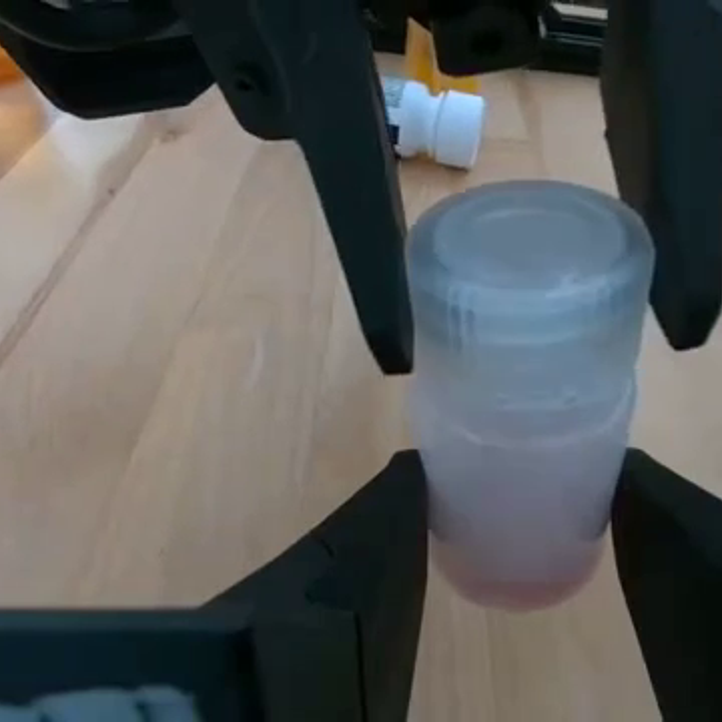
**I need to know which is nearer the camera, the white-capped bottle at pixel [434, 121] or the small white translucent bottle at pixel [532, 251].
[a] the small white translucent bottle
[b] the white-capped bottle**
[a]

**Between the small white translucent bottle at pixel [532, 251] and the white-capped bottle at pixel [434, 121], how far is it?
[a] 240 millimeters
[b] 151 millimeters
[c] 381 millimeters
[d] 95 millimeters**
[a]

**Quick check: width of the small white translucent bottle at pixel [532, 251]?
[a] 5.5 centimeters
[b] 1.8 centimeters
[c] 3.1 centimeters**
[c]

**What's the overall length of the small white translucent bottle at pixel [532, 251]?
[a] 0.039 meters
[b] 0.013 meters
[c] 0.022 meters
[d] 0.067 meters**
[d]

